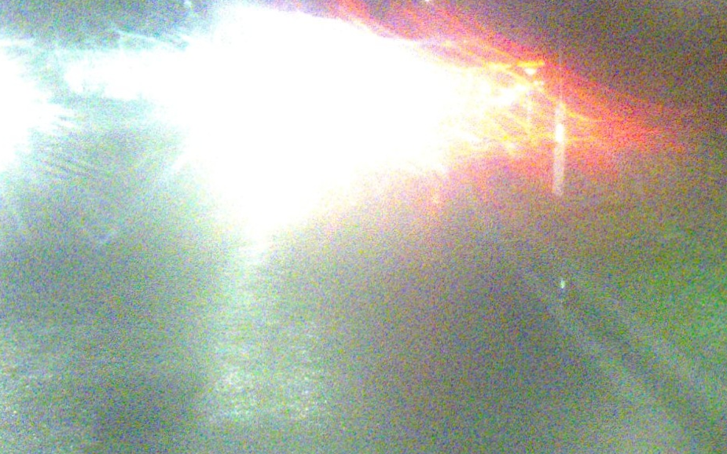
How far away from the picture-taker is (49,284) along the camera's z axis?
19.0 metres

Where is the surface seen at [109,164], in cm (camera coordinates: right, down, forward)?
(-393, -96, 4158)

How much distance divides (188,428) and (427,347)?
346 centimetres

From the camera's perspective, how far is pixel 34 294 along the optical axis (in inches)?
737

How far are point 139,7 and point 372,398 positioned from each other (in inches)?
2292

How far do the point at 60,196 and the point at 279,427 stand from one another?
20425 millimetres

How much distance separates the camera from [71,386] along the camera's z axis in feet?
43.3

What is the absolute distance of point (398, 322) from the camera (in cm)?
1698

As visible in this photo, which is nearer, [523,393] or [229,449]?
[229,449]

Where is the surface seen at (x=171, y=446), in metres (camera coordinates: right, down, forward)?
(-0.77, 0.88, 10.90)

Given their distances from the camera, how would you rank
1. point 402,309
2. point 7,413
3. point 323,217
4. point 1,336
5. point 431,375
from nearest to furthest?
point 7,413, point 431,375, point 1,336, point 402,309, point 323,217

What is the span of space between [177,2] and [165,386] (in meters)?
57.4

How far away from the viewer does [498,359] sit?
1477 centimetres

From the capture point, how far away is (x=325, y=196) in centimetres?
7074

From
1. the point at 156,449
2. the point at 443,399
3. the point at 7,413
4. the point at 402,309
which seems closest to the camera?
the point at 156,449

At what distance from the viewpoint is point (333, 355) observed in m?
15.0

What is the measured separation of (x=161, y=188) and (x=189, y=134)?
1.58 meters

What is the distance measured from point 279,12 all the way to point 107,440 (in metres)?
59.6

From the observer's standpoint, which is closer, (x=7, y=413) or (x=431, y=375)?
(x=7, y=413)

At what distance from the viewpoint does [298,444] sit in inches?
431

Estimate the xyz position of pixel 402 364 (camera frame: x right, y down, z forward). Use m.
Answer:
(0.21, 0.73, 14.41)

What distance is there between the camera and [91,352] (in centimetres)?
1448

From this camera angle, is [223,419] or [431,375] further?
[431,375]
